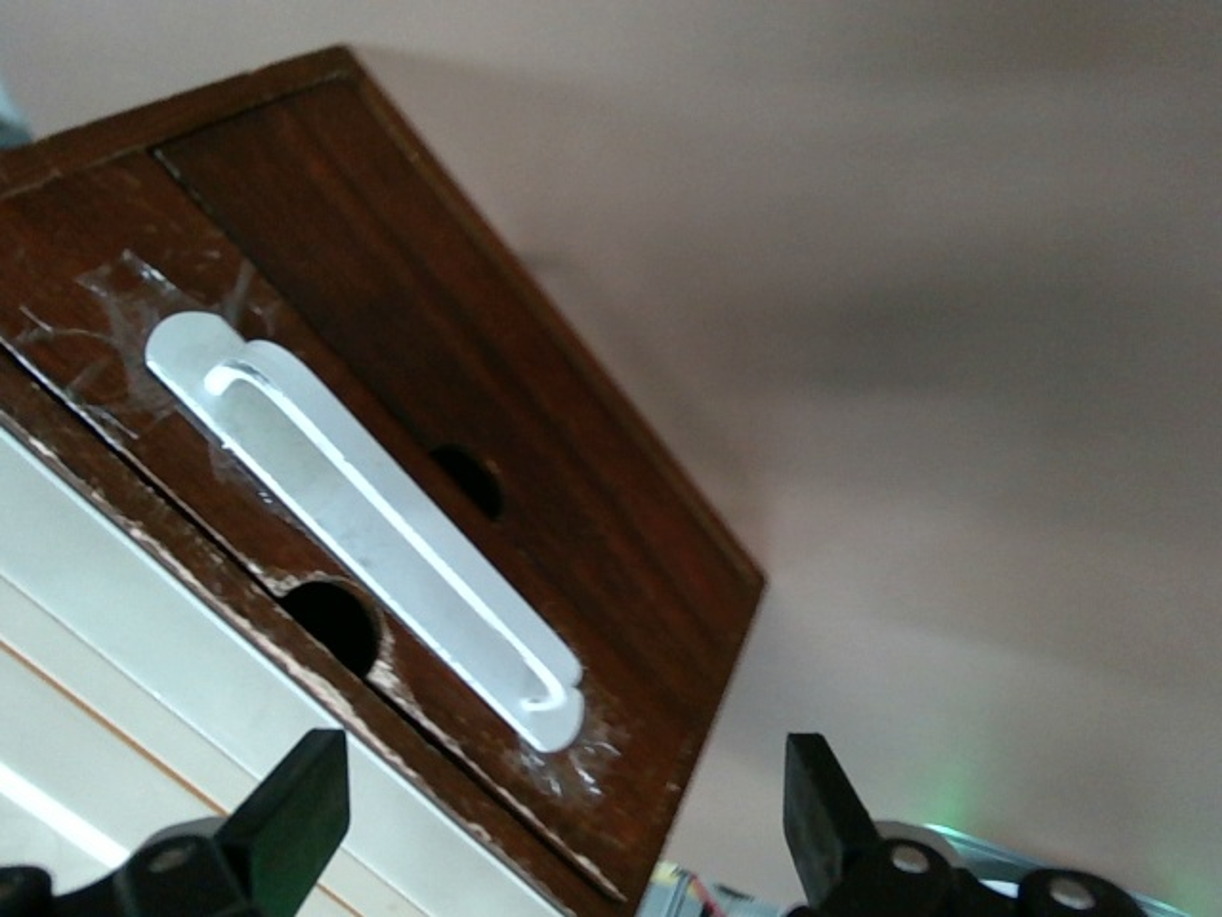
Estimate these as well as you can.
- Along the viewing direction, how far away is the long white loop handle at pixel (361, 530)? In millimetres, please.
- 263 millimetres
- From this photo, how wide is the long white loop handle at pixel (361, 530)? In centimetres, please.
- 3.7 centimetres
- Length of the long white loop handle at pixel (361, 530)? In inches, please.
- 8.2 inches
